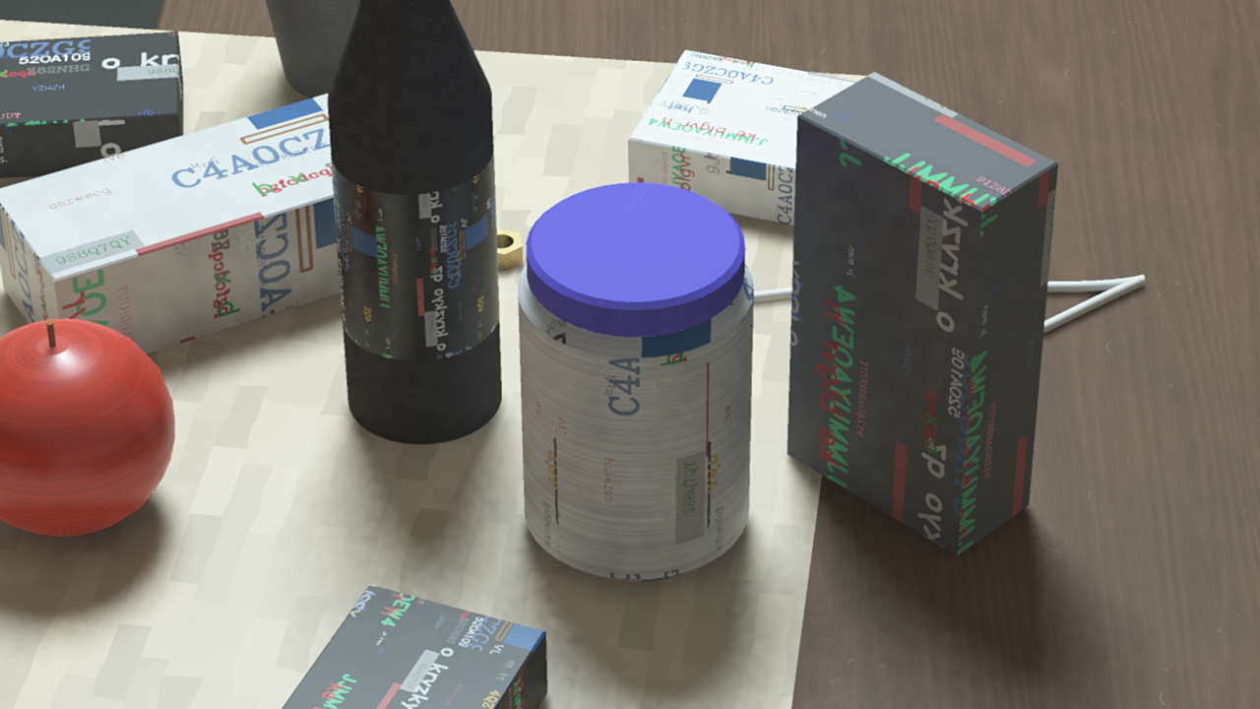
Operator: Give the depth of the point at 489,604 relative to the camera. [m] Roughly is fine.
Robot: 1.2
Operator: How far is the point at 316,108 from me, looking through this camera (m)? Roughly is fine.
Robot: 1.4
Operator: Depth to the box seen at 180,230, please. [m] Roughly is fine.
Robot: 1.3
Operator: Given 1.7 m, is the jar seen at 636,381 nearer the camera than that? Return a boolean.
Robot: true
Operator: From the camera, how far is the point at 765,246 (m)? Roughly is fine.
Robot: 1.4
